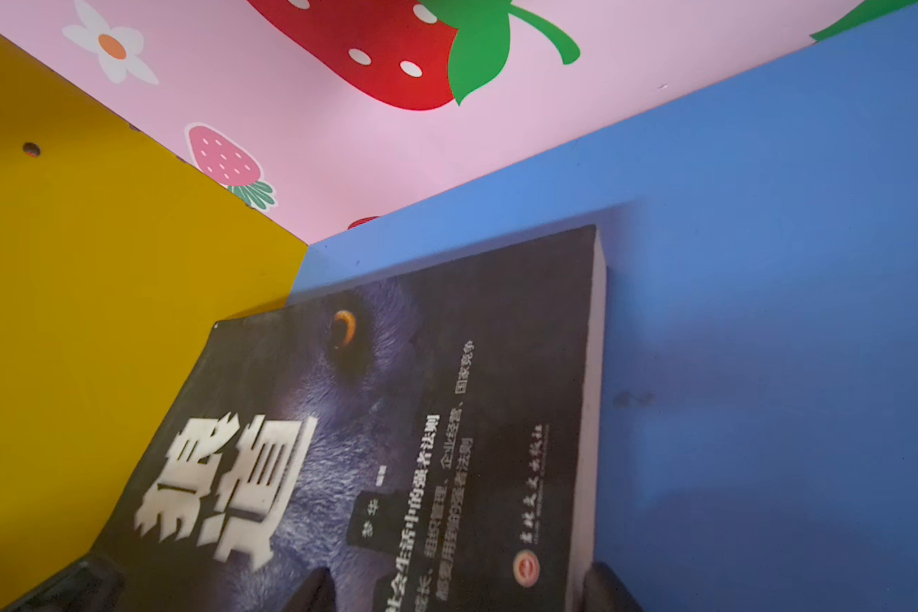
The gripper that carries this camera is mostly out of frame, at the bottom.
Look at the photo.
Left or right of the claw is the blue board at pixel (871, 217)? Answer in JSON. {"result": "right"}
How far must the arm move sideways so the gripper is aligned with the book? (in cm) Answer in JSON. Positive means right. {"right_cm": -2.3}
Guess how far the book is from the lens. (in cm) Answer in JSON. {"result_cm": 14.1}
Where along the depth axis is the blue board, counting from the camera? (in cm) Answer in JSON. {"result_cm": 9.5}
